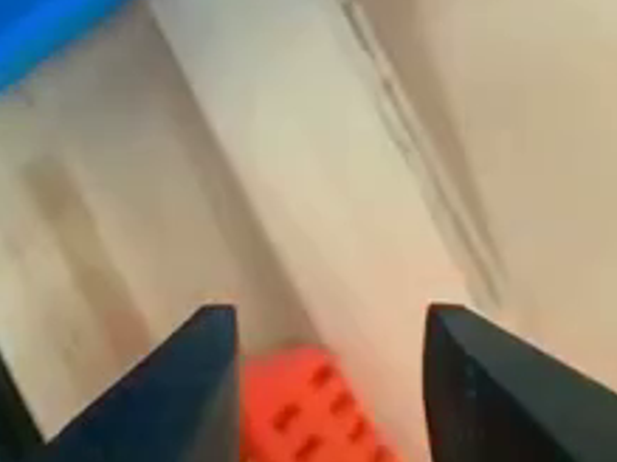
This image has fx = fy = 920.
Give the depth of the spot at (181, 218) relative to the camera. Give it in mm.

Roughly 222 mm.

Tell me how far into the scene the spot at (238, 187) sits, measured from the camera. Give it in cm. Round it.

Approximately 21 cm.

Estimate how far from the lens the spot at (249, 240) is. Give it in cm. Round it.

Approximately 22 cm.

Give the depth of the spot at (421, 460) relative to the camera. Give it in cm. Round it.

About 21 cm.

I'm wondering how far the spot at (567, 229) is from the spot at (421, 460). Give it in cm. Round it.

Somewhere around 6 cm.

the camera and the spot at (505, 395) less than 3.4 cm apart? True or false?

false

